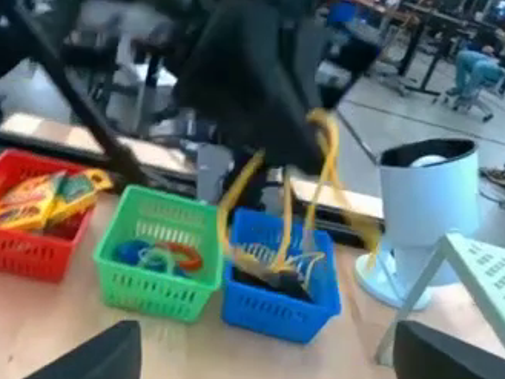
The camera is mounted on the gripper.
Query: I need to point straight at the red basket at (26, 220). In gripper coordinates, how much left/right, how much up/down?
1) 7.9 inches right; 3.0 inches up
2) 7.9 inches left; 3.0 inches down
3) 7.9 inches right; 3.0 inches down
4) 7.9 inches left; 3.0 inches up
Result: 2
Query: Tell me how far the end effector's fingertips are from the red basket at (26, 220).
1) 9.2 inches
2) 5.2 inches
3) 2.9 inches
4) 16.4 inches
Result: 4
